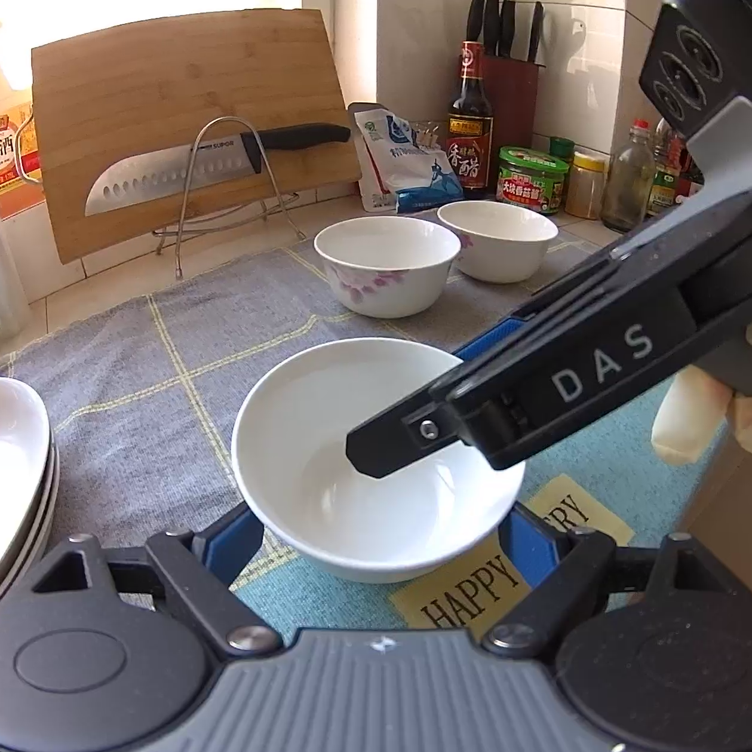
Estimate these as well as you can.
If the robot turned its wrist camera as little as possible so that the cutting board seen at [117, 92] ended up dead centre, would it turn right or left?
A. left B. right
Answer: A
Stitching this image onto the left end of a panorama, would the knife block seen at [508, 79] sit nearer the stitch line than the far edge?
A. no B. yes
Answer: B
